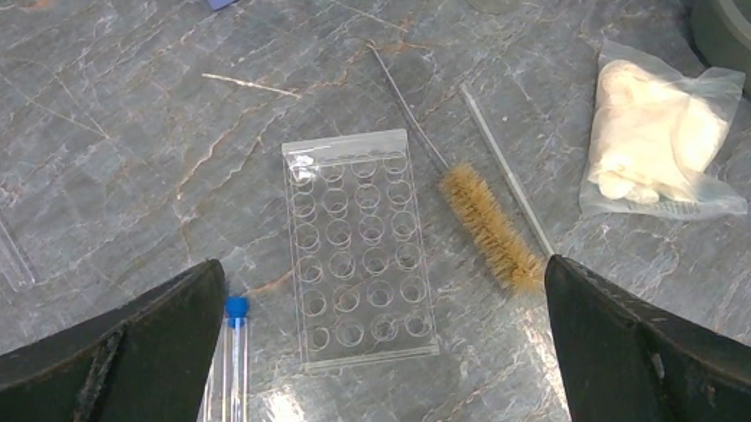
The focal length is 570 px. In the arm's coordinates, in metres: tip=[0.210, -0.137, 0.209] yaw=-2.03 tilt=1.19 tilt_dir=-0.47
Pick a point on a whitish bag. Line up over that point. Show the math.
Whitish bag: at (660, 127)
Spot straight below the gripper: (384, 335)
Error right in the image: about 0.174 m
Error up in the image: about 0.124 m
Image right, in the arm's axes = (cos(yaw), sin(yaw)) = (cos(-2.03), sin(-2.03)) = (-0.443, -0.896)
Image up, in the arm's axes = (-sin(yaw), cos(yaw)) = (0.896, -0.443)
Move = error right * image right + error up * image up = 0.174 * (-0.443, -0.896) + 0.124 * (0.896, -0.443) = (0.034, -0.211) m
Goal = tip + move = (0.210, -0.137) + (0.034, -0.211) = (0.244, -0.348) m
Length of the move = sqrt(0.034^2 + (-0.211)^2) = 0.214 m
Lined up to begin with (within 0.02 m)? 0.214 >= 0.02, so no
